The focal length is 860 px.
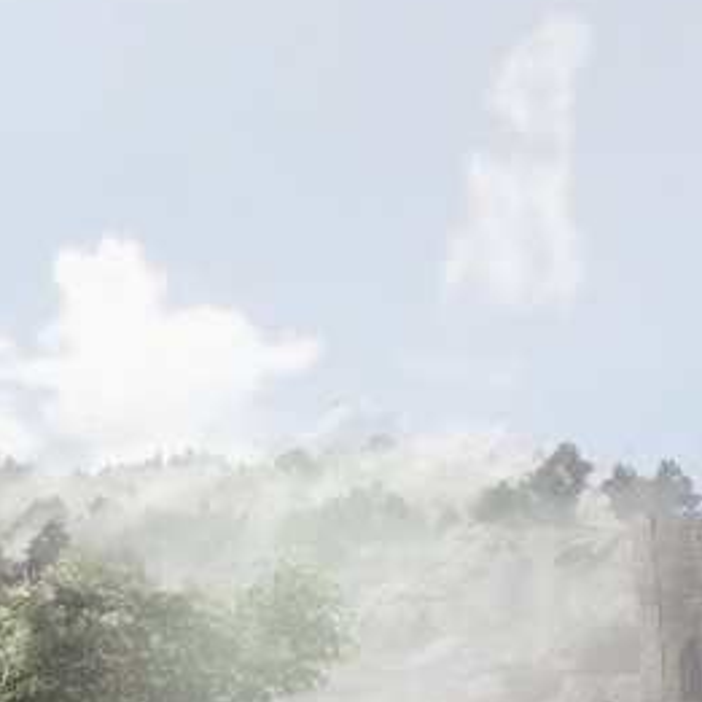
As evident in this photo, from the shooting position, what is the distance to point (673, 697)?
2088 inches

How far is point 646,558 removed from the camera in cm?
5707

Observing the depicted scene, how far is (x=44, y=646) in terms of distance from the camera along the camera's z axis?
4.22 meters

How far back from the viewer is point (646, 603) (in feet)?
183

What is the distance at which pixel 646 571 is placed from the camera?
5674 cm
